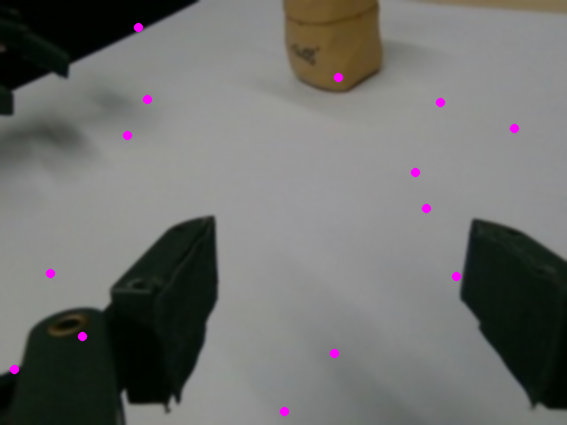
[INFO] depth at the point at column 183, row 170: 30.1 cm
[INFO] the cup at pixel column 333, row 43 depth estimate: 29.4 cm
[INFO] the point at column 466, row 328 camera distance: 15.9 cm
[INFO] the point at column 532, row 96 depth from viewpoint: 25.6 cm
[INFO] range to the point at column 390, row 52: 35.3 cm
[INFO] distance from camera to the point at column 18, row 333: 22.7 cm
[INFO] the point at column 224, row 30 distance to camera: 51.3 cm
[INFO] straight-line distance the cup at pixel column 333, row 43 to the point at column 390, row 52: 8.8 cm
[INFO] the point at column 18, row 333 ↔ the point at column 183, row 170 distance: 14.6 cm
